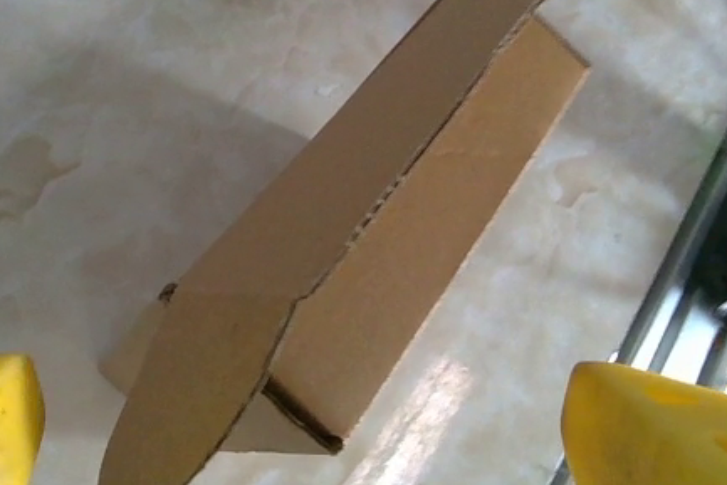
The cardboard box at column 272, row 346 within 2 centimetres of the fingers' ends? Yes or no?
Yes.

